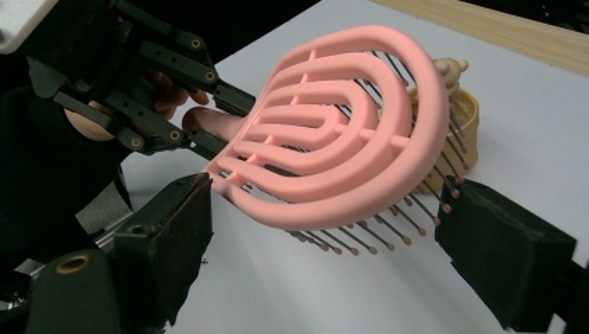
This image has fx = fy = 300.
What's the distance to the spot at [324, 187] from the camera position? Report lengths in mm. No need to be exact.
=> 89
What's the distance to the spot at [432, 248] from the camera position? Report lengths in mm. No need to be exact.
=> 259
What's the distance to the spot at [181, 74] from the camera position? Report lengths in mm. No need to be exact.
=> 183
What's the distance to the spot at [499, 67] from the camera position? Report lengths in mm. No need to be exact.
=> 360
